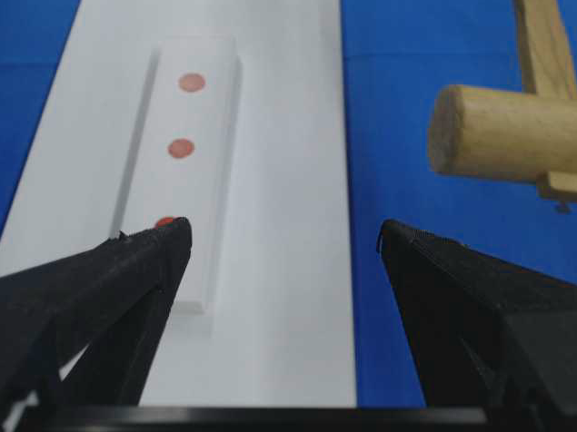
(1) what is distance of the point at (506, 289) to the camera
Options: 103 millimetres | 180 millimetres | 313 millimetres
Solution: 103 millimetres
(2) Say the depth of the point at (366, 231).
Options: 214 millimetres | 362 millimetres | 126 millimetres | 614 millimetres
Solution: 362 millimetres
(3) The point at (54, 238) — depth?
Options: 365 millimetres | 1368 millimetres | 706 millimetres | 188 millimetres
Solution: 365 millimetres
